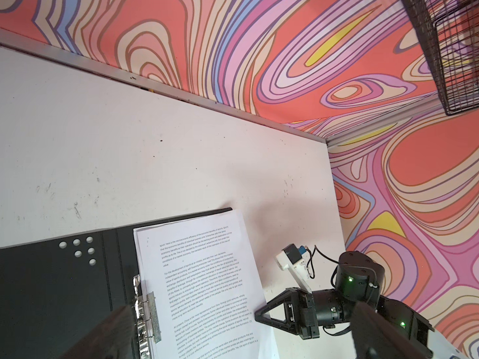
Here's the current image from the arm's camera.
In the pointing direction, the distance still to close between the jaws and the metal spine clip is 18 cm.
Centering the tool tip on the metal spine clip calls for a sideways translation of 14 cm to the left.
